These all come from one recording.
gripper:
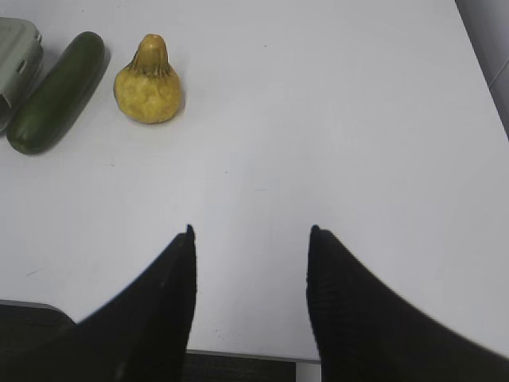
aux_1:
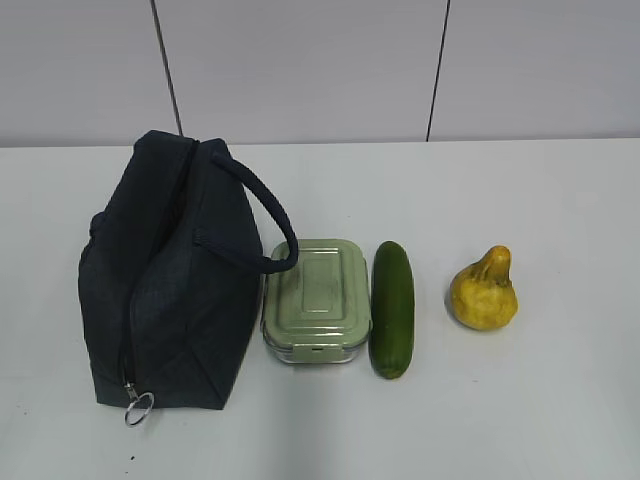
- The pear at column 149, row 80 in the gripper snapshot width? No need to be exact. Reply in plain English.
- Around 6 centimeters, I'd say.
